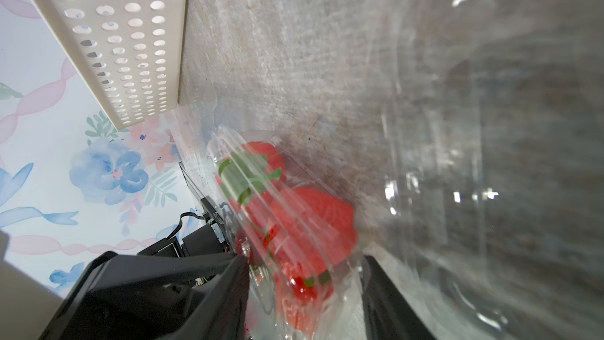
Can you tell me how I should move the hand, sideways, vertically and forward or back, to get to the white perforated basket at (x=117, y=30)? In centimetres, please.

About 14.1 centimeters to the left, 8.0 centimeters up and 11.7 centimeters forward.

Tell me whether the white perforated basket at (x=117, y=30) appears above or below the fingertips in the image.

The white perforated basket at (x=117, y=30) appears above the fingertips in the image.

